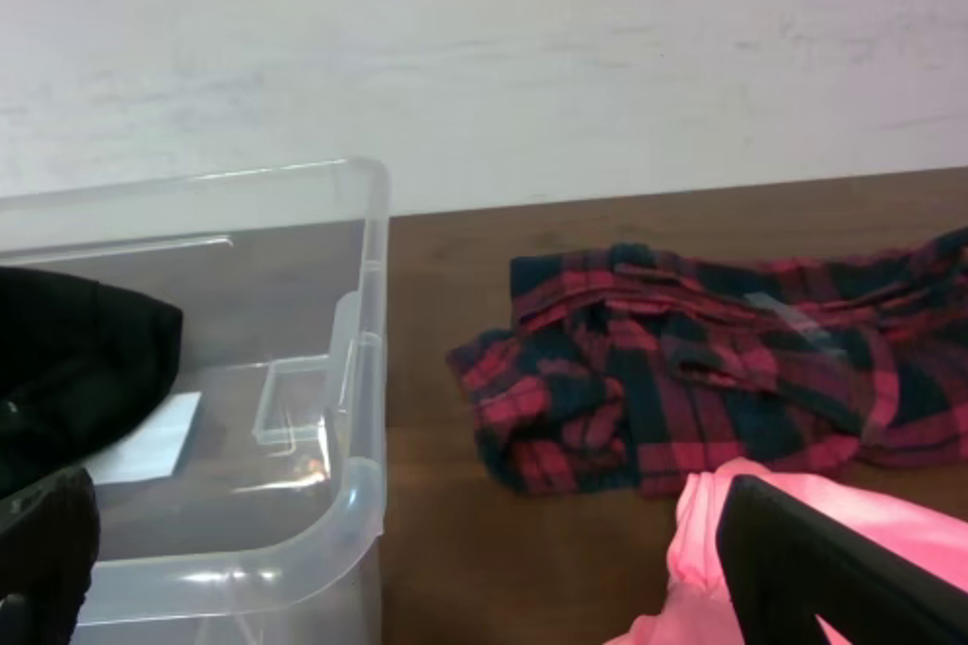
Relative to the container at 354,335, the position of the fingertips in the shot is lower.
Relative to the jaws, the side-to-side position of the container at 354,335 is 1.9 centimetres left.
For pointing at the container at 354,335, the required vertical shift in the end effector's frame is down.
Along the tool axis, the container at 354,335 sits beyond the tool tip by 12.4 centimetres.
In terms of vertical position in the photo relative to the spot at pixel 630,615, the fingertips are further up.
